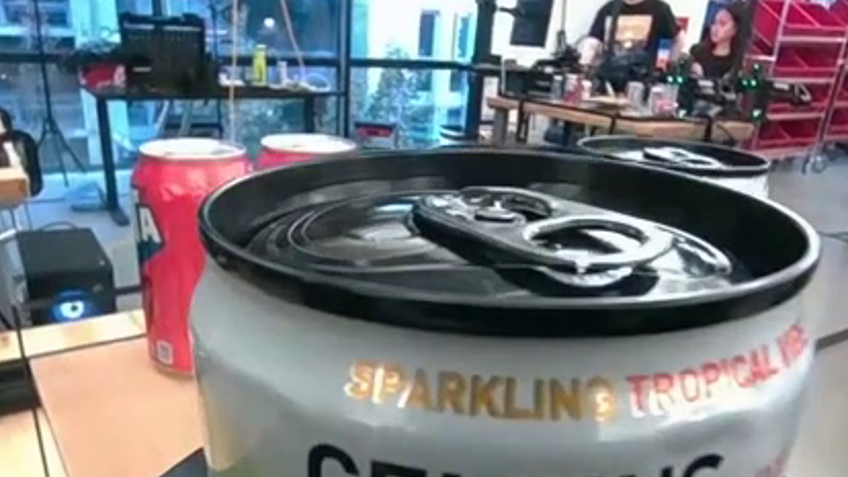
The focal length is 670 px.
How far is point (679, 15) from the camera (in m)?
3.921
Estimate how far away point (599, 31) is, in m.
3.640
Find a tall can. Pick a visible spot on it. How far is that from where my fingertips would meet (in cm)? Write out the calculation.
Where the fingertips would meet: at (467, 441), depth ≈ 10.9 cm
Tall can: at (187, 168), depth ≈ 32.3 cm
Forward = object depth − fingertip depth = 32.3 − 10.9 = 21.4 cm
Right of the fingertips ≈ -11.5 cm
Down from the fingertips ≈ -9.6 cm
Straight-line distance = √(forward² + right² + down²) = √(21.4² + (-11.5)² + (-9.6)²) = 26.1 cm
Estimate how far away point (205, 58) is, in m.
3.617
